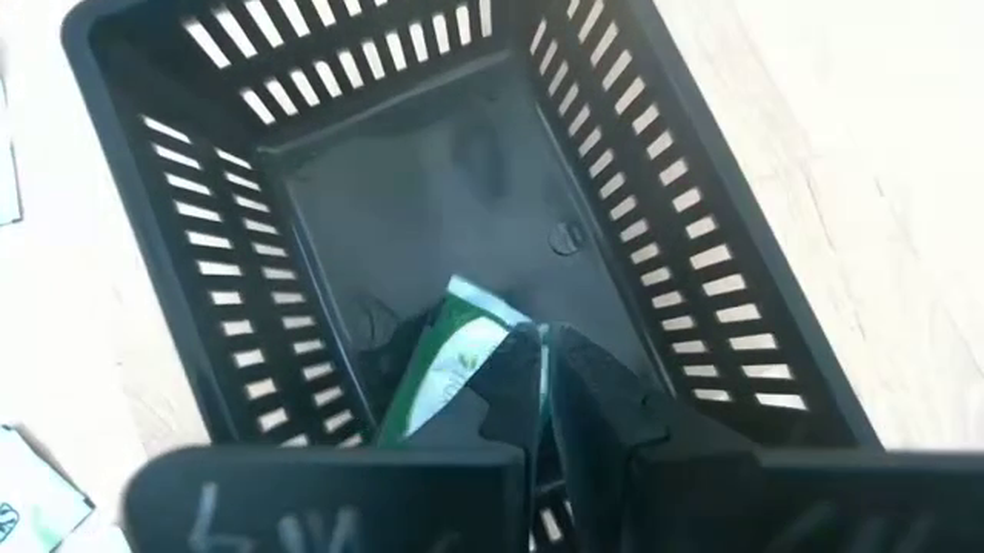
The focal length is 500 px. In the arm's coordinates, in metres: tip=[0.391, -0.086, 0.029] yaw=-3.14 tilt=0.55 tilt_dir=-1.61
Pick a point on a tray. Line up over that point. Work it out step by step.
Tray: at (231, 277)
Going straight down, the gripper lands at: (523, 366)
Offset right in the picture ~ -0.068 m
Offset up in the picture ~ 0.018 m
Picture right, in the arm's axes = (cos(yaw), sin(yaw)) = (cos(-3.14), sin(-3.14)) = (-1.000, -0.002)
Picture up, in the arm's axes = (-sin(yaw), cos(yaw)) = (0.002, -1.000)
Move = offset right * picture right + offset up * picture up = -0.068 * (-1.000, -0.002) + 0.018 * (0.002, -1.000) = (0.068, -0.018) m
New position = tip + move = (0.391, -0.086) + (0.068, -0.018) = (0.459, -0.104) m
Distance to move = sqrt(0.068**2 + (-0.018)**2) = 0.070 m
Already lined up (within 0.02 m)? 0.070 >= 0.02, so no
